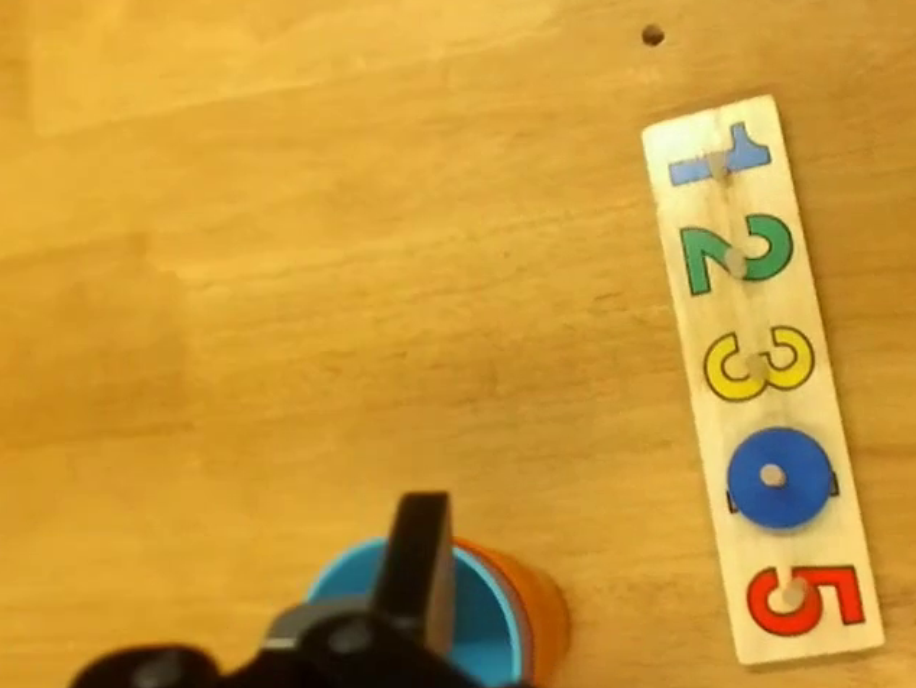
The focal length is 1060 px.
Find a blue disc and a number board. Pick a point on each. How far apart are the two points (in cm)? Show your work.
Blue disc: at (785, 505), depth ≈ 39.5 cm
Number board: at (733, 240), depth ≈ 41.7 cm
Difference across the image ≈ 10.3 cm
Depth difference = 41.7 − 39.5 = 2.2 cm
Distance = √(difference across the image² + depth difference²) = √(10.3² + 2.2²) = 10.5 cm
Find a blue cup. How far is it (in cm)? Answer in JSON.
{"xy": [489, 649], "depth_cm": 39.0}
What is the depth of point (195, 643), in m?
0.47
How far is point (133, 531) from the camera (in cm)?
48.8
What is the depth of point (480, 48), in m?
0.46
